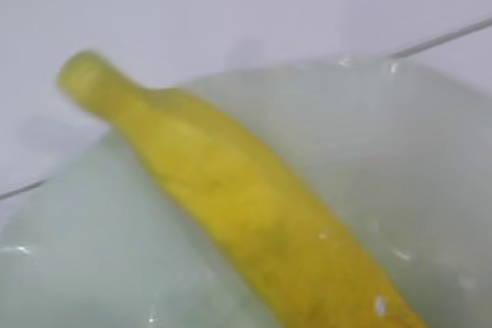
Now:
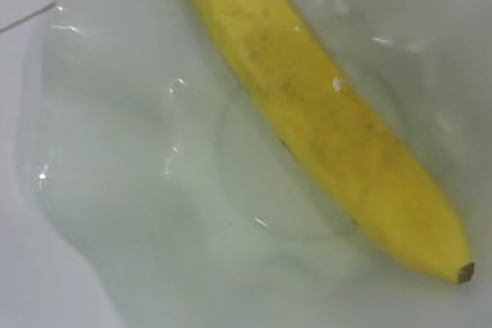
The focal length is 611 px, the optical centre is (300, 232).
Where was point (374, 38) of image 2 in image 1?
[415, 257]
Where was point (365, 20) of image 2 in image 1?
[406, 236]
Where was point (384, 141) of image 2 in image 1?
out of view
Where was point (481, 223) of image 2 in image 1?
out of view
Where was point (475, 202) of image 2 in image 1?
out of view
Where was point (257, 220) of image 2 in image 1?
out of view
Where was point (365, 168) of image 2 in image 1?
out of view
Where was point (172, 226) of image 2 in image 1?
out of view
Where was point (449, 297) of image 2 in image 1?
out of view
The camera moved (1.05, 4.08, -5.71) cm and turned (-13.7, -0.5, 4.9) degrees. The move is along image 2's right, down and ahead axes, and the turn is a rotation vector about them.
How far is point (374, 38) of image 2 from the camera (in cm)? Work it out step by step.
Same point in image 1: (415, 257)
Lens distortion: small
With the camera's turn undone = (415, 257) rotated by (13.7, 0.5, -4.9) degrees = (418, 99)
Shift in y = 99 - 38 = 61 px
Pixels from centre = 99 - 232 = -133 px
Depth = (focal length * move down - pixels from centre * move ahead) / shift = (611 * 4.08 - (-133) * (-5.71)) / 61 = (2492.88 - 759.43) / 61 = 1733.45 / 61 = 28.4 cm
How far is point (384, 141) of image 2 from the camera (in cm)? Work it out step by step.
Same point in image 1: out of view, so can't triangulate
Depth: about 25.2 cm
